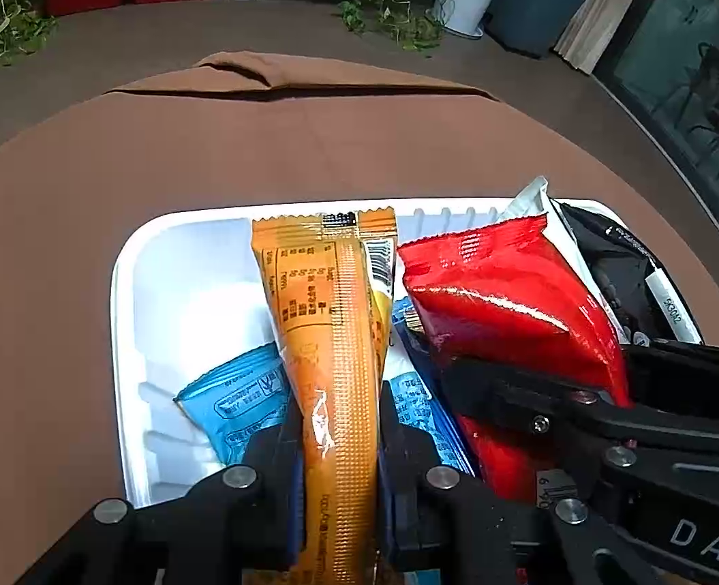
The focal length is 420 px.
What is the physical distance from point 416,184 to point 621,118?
93.63 inches

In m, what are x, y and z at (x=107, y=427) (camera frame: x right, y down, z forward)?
(-0.101, 0.055, 0.142)

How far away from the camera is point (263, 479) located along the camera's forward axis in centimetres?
7.8

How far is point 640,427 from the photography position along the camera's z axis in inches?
3.70

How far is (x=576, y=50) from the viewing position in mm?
1958

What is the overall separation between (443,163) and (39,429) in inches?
11.18

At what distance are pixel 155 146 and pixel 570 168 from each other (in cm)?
33.2

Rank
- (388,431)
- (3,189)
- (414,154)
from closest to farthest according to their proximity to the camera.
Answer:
(388,431), (3,189), (414,154)

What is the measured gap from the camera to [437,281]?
0.137 meters

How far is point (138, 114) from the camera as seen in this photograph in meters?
0.238

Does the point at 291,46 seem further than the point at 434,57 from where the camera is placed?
No

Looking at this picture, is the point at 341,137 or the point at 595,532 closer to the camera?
the point at 595,532

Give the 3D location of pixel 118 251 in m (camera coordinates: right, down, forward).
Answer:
(-0.119, -0.021, 0.184)

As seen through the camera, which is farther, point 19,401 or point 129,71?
point 129,71

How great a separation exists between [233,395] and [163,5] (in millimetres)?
1889

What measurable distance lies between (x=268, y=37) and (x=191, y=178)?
139.7 cm

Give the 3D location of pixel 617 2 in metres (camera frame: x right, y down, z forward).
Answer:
(1.474, -1.610, 1.596)

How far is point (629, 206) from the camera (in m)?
0.333

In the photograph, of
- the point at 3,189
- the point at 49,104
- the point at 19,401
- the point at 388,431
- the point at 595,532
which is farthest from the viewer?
the point at 49,104

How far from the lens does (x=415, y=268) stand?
0.465ft

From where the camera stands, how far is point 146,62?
1.063 meters

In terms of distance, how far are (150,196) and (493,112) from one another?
11.65 inches

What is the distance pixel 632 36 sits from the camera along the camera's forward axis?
1.827 meters
